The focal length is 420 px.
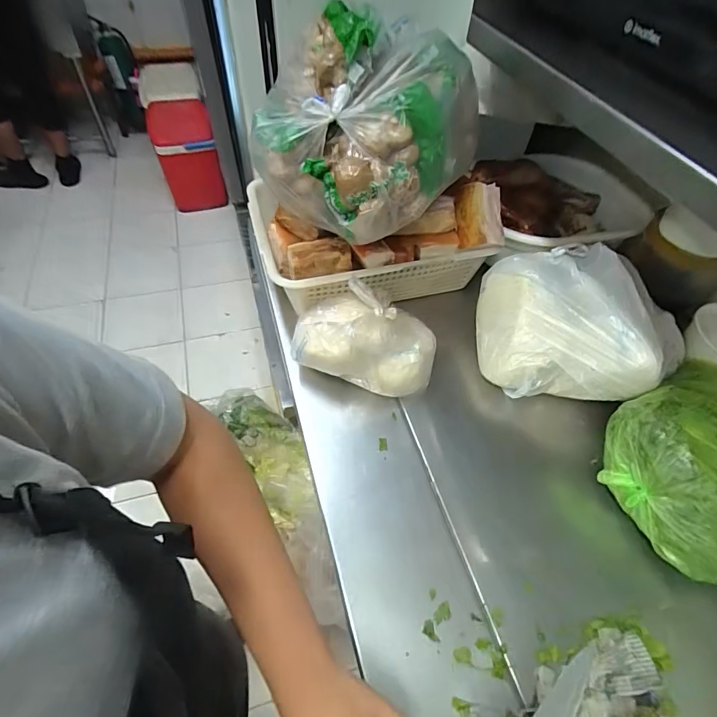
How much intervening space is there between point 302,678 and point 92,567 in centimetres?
18.8

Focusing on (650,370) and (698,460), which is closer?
(698,460)

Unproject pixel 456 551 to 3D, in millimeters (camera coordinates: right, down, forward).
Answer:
(116, 227, 498)

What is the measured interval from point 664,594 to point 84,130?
109.39 inches

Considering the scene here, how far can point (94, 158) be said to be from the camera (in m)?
2.214

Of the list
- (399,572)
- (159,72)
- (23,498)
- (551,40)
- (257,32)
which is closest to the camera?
(23,498)

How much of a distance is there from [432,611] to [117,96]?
110.01 inches

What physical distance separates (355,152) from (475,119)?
21.5 centimetres

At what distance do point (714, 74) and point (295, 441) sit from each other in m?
1.218

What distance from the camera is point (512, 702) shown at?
414 millimetres

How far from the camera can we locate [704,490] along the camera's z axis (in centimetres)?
45.4

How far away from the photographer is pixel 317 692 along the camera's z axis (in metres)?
0.304

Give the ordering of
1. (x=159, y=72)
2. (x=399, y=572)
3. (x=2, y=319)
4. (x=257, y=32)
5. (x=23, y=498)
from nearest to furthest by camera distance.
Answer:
(x=23, y=498), (x=2, y=319), (x=399, y=572), (x=257, y=32), (x=159, y=72)

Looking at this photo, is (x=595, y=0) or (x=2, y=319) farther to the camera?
(x=595, y=0)

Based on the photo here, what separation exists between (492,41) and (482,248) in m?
0.275

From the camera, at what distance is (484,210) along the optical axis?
2.115 ft

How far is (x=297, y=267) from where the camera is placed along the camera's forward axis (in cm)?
62.1

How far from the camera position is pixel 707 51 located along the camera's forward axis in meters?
0.546

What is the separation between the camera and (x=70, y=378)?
0.813 feet

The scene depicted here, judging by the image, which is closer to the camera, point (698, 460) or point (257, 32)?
point (698, 460)

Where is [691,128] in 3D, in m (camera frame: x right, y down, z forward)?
(0.330, -0.228, 0.410)

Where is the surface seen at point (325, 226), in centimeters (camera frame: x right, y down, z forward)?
(-4.4, -18.0, 57.5)

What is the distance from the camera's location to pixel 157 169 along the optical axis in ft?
7.095
